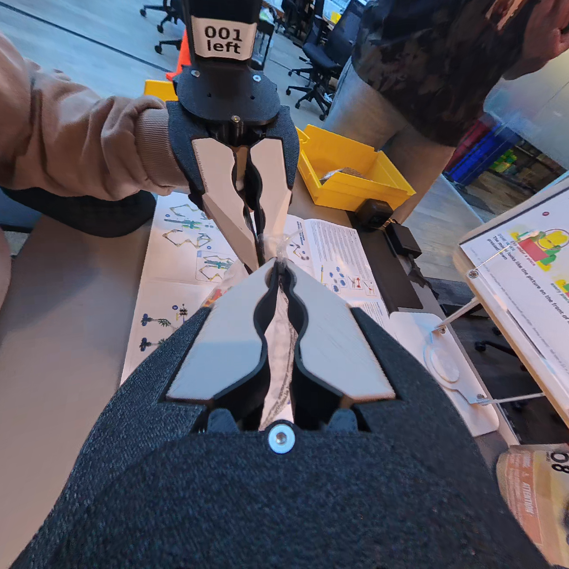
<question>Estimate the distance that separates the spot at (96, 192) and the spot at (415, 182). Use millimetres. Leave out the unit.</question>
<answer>935</answer>
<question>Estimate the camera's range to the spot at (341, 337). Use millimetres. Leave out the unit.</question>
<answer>82</answer>
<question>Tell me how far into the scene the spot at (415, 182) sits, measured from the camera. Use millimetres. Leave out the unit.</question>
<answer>859</answer>
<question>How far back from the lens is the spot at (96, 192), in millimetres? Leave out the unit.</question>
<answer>297</answer>
